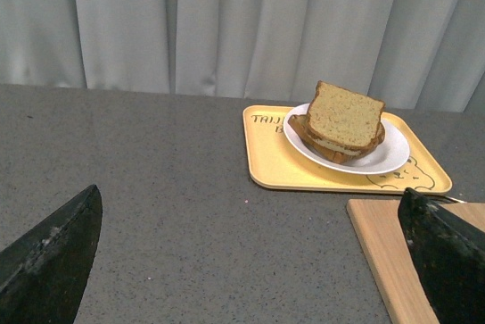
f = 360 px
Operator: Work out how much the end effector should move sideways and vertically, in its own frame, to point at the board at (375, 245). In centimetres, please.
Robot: The gripper should go 18.5 cm right and 25.8 cm down.
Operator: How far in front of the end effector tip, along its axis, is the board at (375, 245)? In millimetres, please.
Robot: The board at (375, 245) is 222 mm ahead.
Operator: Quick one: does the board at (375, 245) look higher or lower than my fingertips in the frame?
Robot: The board at (375, 245) is lower in the frame.
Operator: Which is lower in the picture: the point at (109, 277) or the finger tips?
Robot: The point at (109, 277) is lower in the picture.
